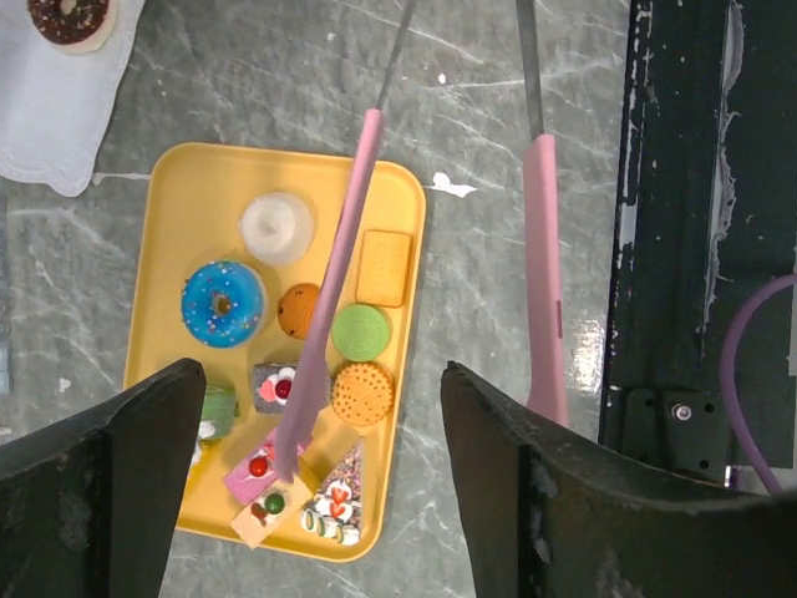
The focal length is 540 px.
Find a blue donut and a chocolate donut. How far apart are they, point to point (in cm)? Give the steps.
Blue donut: at (224, 293), depth ≈ 41.1 cm
Chocolate donut: at (59, 28), depth ≈ 42.8 cm
Difference in the image plane ≈ 25.5 cm
Depth difference = 42.8 - 41.1 = 1.7 cm
Distance = √(difference in the image plane² + depth difference²) = √(25.5² + 1.7²) = 25.6 cm
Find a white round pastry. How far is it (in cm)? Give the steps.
Pixel: (275, 224)
Opposite edges: (244, 211), (310, 244)
Apparent size = √((310 - 244)² + (244 - 211)²) = 74 px
Physical size ≈ 5.5 cm
Depth = focal length · physical size / apparent size = 540 · 5.5 / 74 = 40.1 cm
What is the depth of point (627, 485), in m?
0.066
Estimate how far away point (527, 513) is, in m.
0.079
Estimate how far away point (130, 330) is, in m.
0.449
